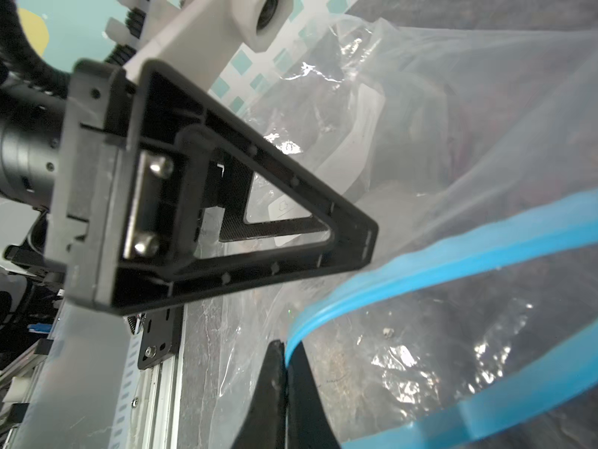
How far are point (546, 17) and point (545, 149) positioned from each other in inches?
4.09

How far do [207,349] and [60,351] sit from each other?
0.486 metres

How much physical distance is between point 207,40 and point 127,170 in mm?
78

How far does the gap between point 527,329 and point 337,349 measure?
0.100m

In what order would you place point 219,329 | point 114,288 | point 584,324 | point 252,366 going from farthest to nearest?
1. point 219,329
2. point 252,366
3. point 584,324
4. point 114,288

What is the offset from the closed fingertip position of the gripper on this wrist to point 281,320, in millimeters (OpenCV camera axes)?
(-9, 27, 114)

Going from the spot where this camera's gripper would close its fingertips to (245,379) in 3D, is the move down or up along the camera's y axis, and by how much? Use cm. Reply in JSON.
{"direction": "down", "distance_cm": 7.1}

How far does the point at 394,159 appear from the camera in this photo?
207 mm

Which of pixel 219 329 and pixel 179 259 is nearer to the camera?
pixel 179 259

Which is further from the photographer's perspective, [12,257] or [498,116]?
[12,257]

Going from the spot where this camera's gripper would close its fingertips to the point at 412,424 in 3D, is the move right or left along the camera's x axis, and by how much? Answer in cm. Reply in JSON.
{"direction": "right", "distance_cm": 6.4}

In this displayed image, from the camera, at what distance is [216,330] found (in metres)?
0.251

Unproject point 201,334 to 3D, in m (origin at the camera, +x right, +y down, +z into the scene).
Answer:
(-0.103, 0.107, 0.262)

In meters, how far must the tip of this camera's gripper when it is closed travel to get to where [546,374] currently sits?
0.115

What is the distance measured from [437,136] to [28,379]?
34.15 inches

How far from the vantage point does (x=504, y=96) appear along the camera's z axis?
174 mm

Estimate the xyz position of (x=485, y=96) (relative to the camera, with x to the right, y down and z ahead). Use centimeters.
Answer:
(13.2, -8.5, 18.2)

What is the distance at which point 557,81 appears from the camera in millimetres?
159

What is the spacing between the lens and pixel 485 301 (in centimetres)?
13.8

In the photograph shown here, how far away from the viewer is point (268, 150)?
7.4cm

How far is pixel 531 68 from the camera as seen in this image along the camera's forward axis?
171mm

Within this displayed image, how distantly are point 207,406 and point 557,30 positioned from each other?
370mm

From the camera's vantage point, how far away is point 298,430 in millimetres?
63

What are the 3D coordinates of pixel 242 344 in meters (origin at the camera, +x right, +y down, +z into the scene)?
(-0.051, 0.099, 0.224)

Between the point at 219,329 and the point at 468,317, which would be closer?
the point at 468,317

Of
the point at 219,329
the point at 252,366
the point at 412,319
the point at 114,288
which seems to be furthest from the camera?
the point at 219,329

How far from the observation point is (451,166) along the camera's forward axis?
177 millimetres
